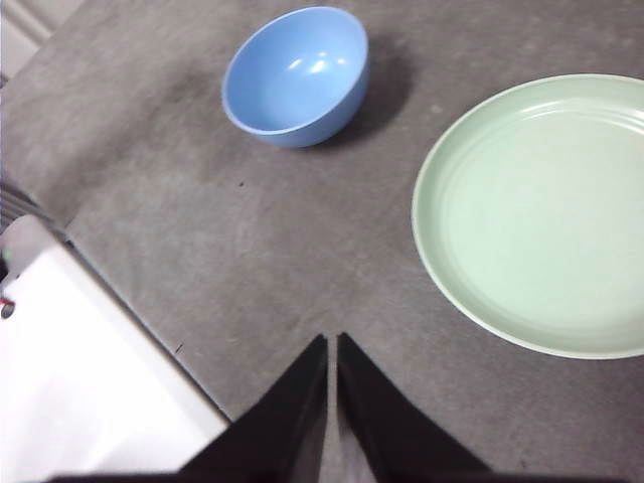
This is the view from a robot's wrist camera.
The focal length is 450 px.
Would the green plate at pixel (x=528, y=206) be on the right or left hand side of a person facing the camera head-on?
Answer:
left
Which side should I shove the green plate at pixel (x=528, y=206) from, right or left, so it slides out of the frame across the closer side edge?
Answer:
left
